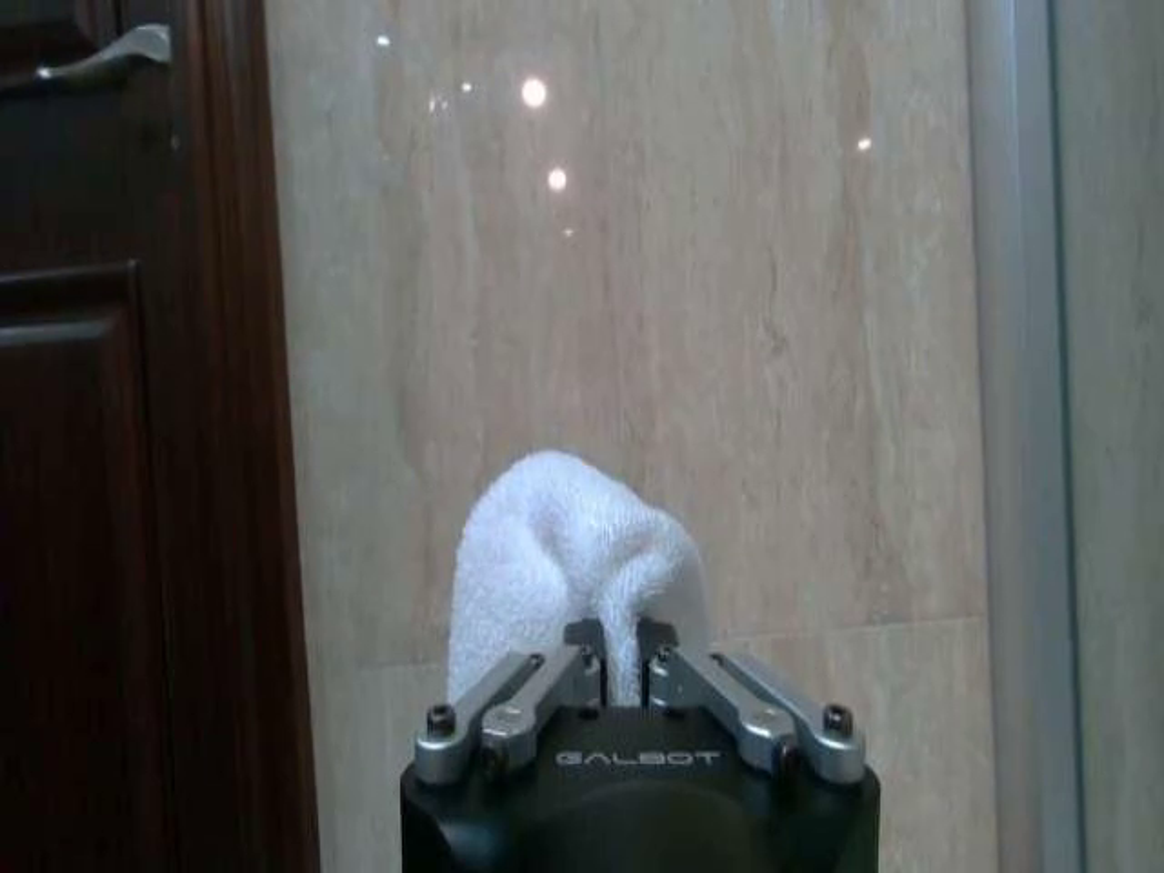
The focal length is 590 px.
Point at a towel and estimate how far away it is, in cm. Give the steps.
Position in the image: (568, 571)
Opposite edges: (455, 574), (703, 579)
Size in the image = sqrt((703 - 455)^2 + (579 - 574)^2) = 248 px
Real size: about 9.7 cm
Depth = focal length * real size / size in the image = 590 * 9.7 / 248 = 23.1 cm
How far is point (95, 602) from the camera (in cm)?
54.6
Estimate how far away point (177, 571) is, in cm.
54.3
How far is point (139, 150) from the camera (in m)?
0.533
